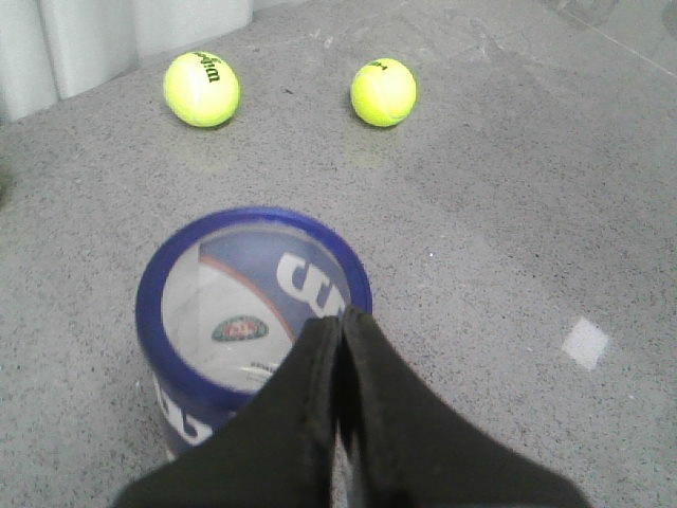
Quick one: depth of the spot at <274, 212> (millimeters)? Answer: around 193 millimeters
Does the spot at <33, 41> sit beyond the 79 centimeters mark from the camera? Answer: no
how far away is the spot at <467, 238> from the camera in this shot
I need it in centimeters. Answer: around 48.4 centimeters
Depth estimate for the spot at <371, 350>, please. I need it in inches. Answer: around 3.9 inches
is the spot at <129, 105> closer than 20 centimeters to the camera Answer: no
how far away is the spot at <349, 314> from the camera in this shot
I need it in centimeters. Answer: around 12.1 centimeters
